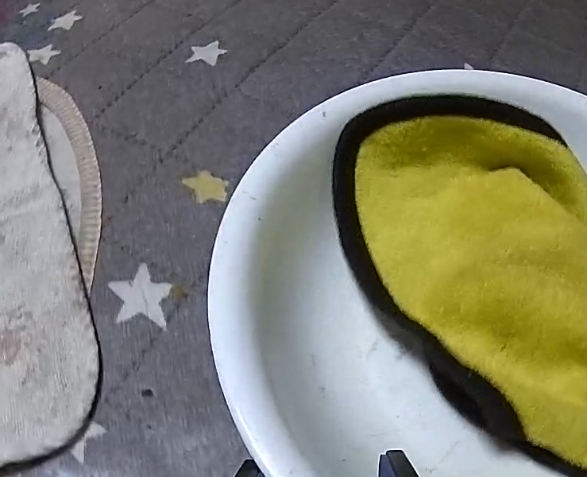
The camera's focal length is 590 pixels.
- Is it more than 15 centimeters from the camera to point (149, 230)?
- yes
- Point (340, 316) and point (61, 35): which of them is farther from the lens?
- point (61, 35)
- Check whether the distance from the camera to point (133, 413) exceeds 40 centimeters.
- no
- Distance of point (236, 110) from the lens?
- 29.1 centimeters
